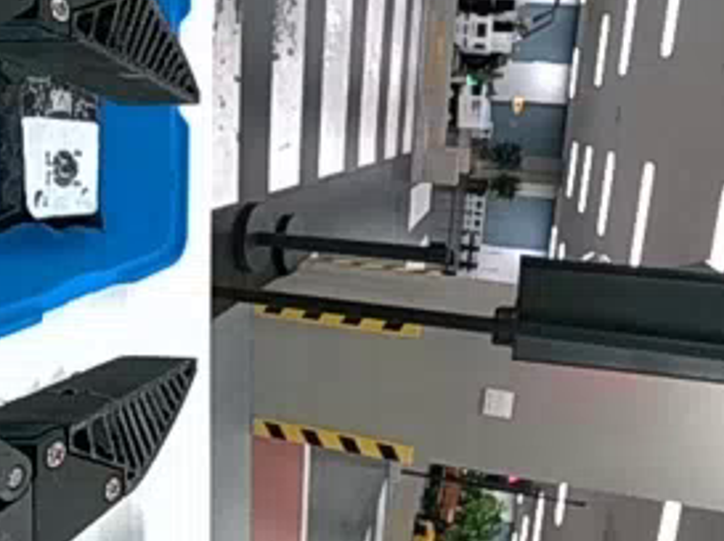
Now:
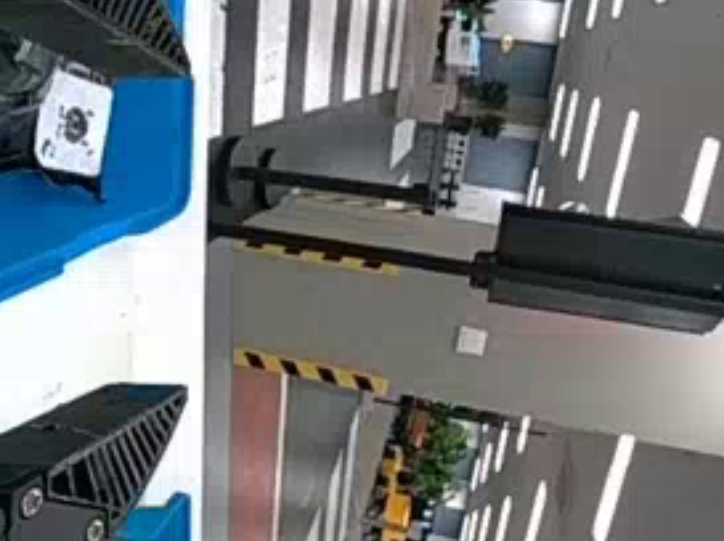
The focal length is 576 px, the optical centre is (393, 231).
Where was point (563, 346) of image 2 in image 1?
[594, 404]
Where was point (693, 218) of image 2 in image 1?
[720, 264]
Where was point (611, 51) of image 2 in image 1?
[621, 107]
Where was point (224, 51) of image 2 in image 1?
[238, 122]
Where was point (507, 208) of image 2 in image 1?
[525, 260]
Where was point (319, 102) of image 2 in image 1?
[334, 167]
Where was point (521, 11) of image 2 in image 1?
[529, 74]
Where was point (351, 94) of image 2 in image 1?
[365, 159]
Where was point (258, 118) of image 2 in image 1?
[274, 184]
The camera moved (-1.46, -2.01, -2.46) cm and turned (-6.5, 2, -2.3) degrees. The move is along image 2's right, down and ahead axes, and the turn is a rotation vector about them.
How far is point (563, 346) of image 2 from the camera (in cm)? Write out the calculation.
In image 1: (594, 404)
Lens distortion: small
Without the rotation = (594, 404) rotated by (6.5, -2, 2.3) degrees = (561, 340)
Parallax in y = 340 - 346 = -6 px, too small to triangulate
Estimated depth ≈ 258.2 cm
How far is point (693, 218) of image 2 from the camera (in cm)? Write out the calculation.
In image 1: (720, 264)
Lens distortion: small
Without the rotation = (720, 264) rotated by (6.5, -2, 2.3) degrees = (693, 211)
Parallax in y = 211 - 218 = -7 px, too small to triangulate
Estimated depth ≈ 422.2 cm
